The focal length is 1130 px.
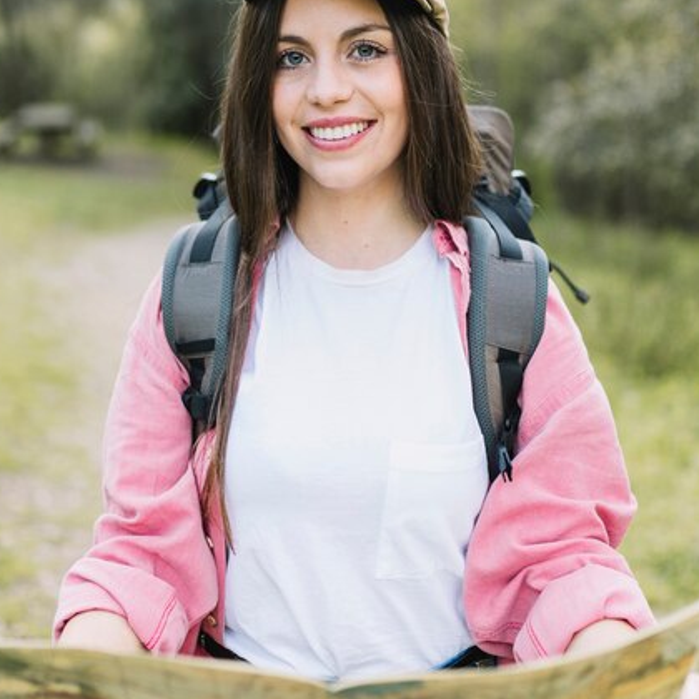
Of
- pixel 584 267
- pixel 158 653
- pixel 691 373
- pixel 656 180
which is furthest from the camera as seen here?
pixel 656 180

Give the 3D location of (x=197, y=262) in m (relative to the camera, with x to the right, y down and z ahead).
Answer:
(-0.22, -0.12, 1.61)

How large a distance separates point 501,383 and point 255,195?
46cm

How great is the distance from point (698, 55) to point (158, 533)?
907cm

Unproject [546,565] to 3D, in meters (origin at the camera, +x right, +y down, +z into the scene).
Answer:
(0.26, 0.29, 1.49)

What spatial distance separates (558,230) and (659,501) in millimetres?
10875

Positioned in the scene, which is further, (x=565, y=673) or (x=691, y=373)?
(x=691, y=373)

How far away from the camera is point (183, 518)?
1515 mm

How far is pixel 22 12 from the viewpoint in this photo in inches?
950

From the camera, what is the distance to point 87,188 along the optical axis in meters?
16.6

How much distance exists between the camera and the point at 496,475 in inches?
60.6

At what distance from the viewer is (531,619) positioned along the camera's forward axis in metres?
1.46

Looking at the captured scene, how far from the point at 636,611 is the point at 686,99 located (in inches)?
399

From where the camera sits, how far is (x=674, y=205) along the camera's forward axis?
1710 centimetres

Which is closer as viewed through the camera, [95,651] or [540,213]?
[95,651]

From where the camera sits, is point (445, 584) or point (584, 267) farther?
point (584, 267)

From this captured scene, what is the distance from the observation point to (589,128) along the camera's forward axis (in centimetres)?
1247

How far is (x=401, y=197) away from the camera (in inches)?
66.8

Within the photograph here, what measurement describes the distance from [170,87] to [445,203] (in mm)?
23149

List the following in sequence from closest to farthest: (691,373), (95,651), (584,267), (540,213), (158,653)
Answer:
(95,651) → (158,653) → (540,213) → (691,373) → (584,267)

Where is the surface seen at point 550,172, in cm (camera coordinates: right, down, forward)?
(322, -284, 1818)

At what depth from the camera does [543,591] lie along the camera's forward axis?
148 centimetres

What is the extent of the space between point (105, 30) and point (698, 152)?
20.6m
